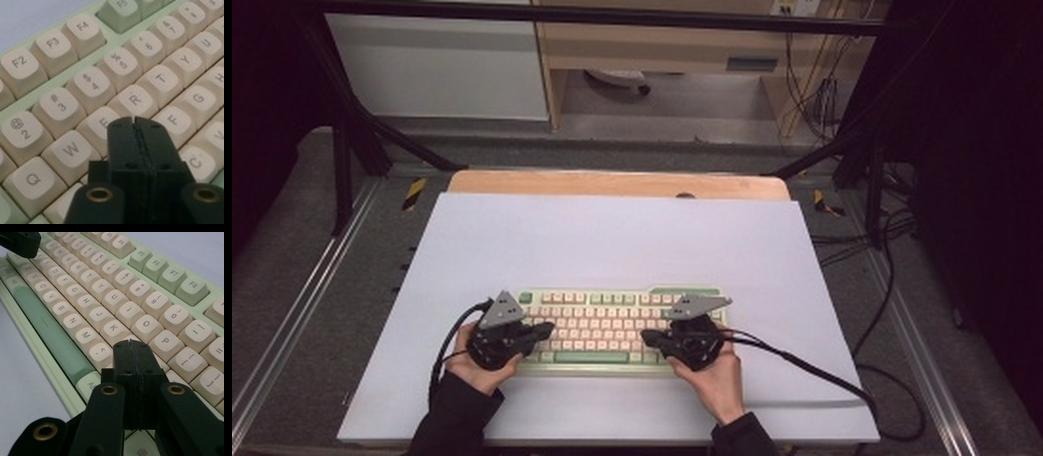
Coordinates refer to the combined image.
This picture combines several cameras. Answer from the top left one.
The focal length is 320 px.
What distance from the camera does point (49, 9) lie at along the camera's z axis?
0.224 m

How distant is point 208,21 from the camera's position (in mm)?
185

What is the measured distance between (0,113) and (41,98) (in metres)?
0.020

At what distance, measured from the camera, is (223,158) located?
0.132 m

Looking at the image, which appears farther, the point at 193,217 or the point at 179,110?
the point at 179,110

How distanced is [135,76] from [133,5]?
0.150 feet

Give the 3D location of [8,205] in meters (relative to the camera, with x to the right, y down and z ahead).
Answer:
(-0.037, 0.033, 0.109)

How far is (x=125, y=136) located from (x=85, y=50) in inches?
3.35

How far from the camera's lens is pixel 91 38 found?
0.158m

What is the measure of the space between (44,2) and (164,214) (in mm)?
196

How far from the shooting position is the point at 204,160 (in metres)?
0.130

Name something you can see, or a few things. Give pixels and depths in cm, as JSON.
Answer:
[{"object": "keyboard", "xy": [199, 66], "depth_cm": 16.1}]

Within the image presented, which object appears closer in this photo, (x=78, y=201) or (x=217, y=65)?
(x=78, y=201)

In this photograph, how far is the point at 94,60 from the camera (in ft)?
0.519

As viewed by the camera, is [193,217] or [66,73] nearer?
[193,217]

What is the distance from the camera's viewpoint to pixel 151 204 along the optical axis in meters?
0.071

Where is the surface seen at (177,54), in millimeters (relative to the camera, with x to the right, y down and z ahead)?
(33, -29, 163)

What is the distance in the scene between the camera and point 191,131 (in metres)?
0.140
